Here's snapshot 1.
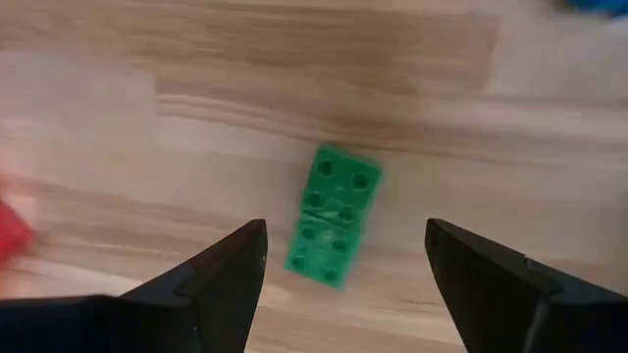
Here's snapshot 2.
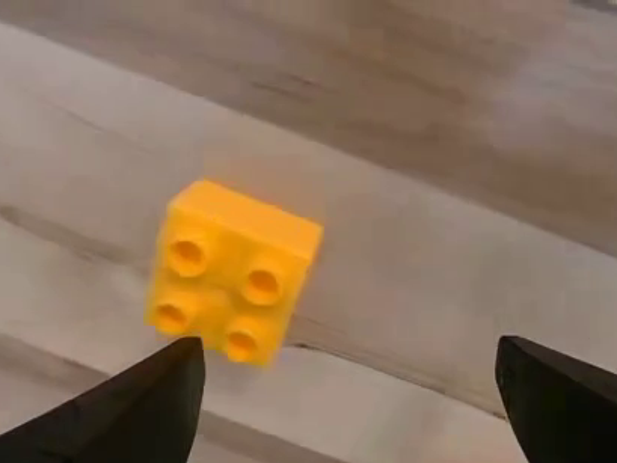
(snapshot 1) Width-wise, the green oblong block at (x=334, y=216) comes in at 3.1 centimetres.
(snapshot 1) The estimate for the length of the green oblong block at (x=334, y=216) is 6.3 centimetres.
